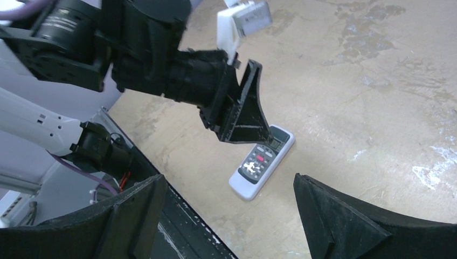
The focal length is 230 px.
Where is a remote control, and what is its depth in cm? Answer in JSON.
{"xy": [249, 177], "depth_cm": 38.8}
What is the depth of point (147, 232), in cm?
11.4
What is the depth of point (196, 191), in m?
0.444
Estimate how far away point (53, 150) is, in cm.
41.2
